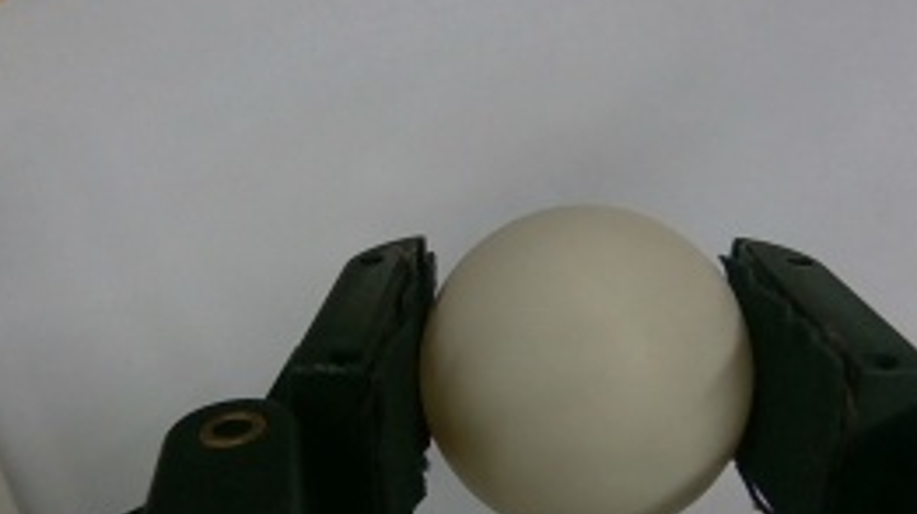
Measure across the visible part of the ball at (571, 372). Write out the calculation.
Physical size ≈ 3.9 cm
Edge pixels: (421, 372), (750, 372)
Apparent size = 750 - 421 = 329 px
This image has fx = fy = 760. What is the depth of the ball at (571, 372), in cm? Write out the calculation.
Distance = focal length · physical size / apparent size = 760 · 3.9 / 329 = 9.0 cm
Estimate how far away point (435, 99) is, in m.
0.24
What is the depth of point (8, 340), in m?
0.22
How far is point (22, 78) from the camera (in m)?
0.26
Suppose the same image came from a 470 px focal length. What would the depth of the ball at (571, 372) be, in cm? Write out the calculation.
Distance = focal length · physical size / apparent size = 470 · 3.9 / 329 = 5.6 cm
